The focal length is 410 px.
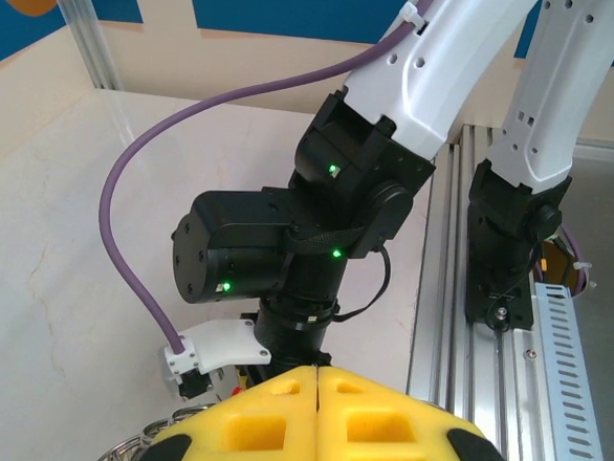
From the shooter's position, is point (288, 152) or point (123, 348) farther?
point (288, 152)

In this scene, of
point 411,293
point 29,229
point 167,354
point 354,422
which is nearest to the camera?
point 354,422

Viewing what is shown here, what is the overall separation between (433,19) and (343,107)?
0.07m

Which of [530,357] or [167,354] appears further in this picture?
[530,357]

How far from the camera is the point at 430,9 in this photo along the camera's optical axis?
0.23 metres

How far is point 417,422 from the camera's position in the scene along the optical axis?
6.6cm

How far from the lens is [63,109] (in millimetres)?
806

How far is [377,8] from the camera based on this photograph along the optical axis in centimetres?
64.5

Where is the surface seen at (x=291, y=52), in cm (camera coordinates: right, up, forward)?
(-2.7, 31.5, 73.3)

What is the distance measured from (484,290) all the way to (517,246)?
0.06 m

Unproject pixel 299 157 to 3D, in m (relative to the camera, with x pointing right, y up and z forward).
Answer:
(-0.005, 0.050, 0.286)

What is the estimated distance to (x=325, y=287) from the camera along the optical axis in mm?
290

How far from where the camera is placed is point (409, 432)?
67 mm

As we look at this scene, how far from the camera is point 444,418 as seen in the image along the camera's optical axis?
2.64 inches

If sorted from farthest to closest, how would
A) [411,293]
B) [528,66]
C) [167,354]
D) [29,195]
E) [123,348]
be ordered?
[29,195]
[411,293]
[123,348]
[528,66]
[167,354]

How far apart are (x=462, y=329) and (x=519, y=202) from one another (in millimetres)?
150

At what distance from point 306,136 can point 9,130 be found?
67.5cm

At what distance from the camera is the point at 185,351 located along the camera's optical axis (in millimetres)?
282

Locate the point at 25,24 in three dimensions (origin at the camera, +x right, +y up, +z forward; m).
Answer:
(-0.477, 0.349, 0.703)

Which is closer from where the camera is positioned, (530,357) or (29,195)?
(530,357)

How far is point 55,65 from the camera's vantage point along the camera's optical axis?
0.77 metres

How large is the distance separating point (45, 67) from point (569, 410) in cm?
93.9

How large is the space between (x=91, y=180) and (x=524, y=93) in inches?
23.87
